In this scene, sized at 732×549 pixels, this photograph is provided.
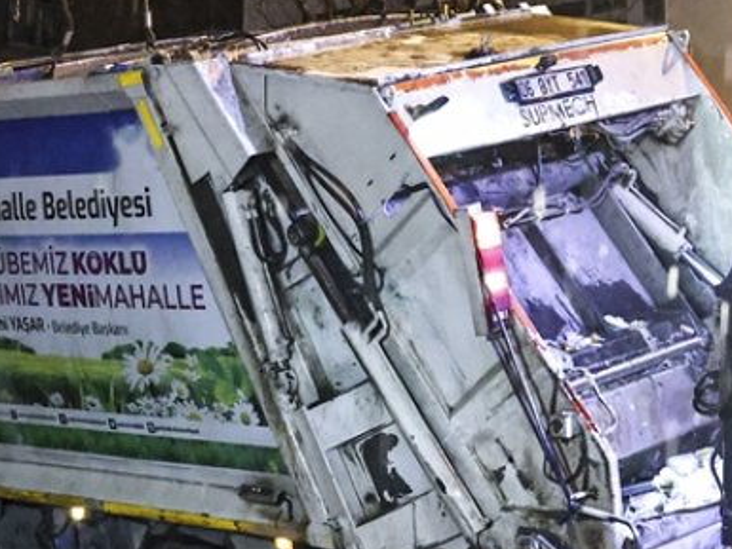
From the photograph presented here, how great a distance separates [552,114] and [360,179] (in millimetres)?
933

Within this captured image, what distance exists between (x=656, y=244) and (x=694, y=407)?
1.59m

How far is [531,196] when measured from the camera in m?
7.90

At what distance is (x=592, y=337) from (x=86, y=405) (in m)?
2.48

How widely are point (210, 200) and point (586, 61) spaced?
157 cm

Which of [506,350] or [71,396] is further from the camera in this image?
[71,396]

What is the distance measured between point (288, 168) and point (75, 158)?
1.36 meters

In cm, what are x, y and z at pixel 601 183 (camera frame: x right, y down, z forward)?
(94, -36, 818)

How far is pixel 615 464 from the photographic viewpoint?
6741mm

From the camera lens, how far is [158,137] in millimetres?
7950

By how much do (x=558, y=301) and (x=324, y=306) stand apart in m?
0.87

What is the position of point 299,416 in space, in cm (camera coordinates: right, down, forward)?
(-24, 52, 763)

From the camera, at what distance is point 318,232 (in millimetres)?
7490

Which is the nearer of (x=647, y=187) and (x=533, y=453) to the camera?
(x=533, y=453)

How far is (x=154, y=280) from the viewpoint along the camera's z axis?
328 inches

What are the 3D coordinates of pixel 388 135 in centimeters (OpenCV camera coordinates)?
(8, -49, 720)

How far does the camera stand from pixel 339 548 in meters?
7.62

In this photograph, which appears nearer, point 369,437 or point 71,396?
point 369,437

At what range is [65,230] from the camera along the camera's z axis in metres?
8.75

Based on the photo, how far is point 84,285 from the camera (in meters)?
8.74

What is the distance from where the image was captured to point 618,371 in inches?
285
